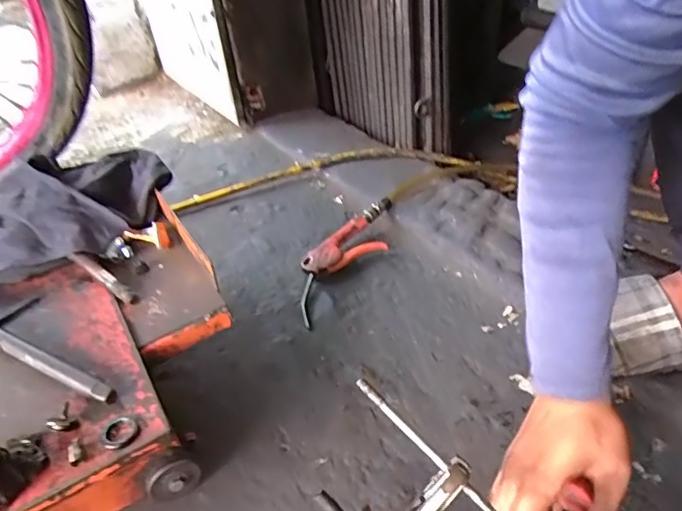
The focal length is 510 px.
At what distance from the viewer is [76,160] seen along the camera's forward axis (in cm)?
119.6

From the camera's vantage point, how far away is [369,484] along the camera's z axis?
1.647 ft

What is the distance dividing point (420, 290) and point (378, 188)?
0.30 meters

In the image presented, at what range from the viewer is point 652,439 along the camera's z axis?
50.0 cm

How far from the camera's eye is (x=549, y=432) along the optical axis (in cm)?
37.6

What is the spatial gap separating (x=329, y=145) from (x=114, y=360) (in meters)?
0.74

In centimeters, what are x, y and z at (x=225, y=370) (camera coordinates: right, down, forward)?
(-14.3, 14.2, 62.6)

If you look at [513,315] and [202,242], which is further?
[202,242]

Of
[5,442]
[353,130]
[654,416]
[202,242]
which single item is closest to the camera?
[5,442]

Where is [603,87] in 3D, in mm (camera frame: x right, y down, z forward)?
(178, -114, 344)

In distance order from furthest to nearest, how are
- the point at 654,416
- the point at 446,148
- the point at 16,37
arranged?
the point at 446,148
the point at 16,37
the point at 654,416

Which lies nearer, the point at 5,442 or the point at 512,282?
the point at 5,442

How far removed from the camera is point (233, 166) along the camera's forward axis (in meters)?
1.09

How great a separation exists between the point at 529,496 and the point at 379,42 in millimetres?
886

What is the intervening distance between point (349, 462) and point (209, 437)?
0.495 ft

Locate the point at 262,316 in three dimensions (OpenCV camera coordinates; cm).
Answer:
(-10.9, 8.5, 70.1)

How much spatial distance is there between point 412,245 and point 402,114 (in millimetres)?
376

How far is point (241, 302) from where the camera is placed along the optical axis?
729 mm

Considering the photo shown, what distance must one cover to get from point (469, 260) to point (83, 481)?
0.53m

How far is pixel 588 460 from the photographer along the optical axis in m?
0.35

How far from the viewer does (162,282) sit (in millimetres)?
526

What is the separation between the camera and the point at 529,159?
0.40 meters

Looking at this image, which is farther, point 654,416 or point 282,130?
point 282,130
